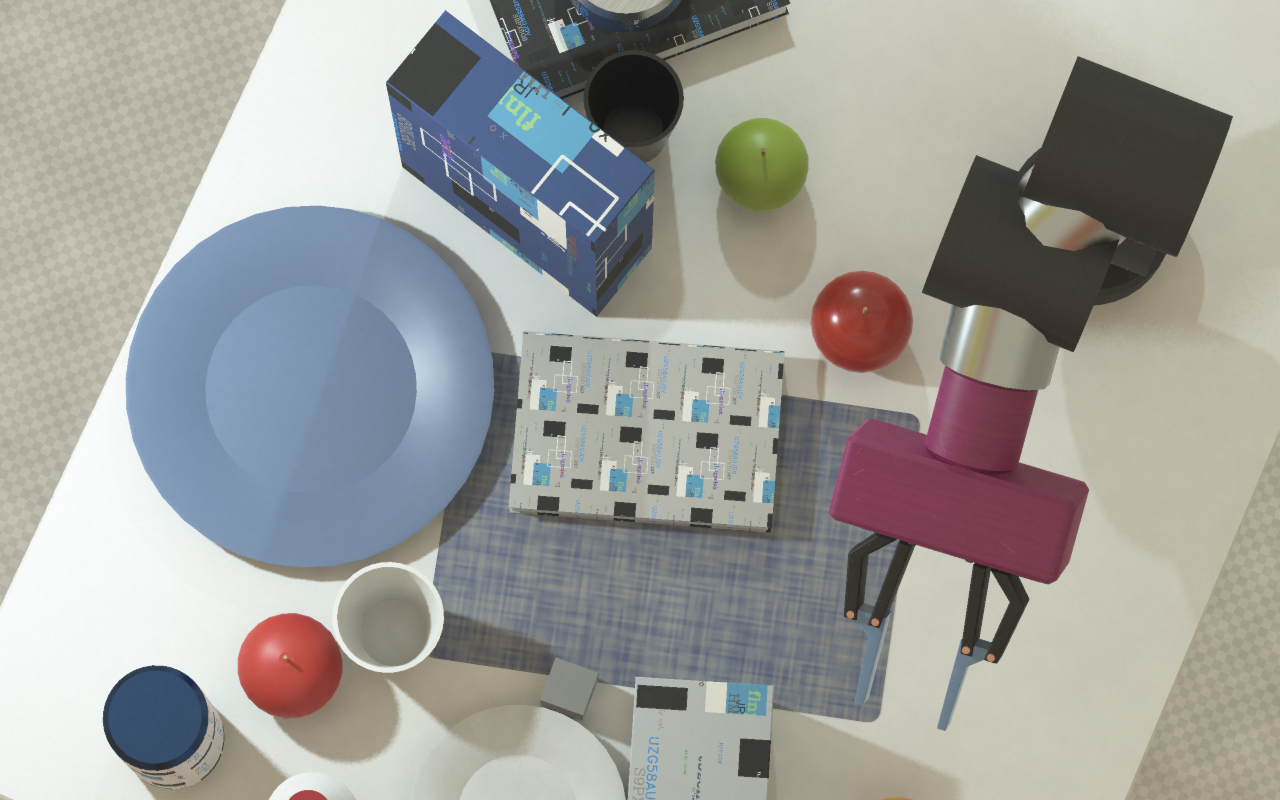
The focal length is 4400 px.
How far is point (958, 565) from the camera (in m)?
2.880
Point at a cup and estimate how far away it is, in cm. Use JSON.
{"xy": [388, 617], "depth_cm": 286.7}
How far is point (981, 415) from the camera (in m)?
2.479
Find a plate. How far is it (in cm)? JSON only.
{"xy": [309, 386], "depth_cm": 289.6}
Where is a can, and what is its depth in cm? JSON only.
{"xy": [163, 727], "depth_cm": 273.5}
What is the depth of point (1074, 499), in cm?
248.5
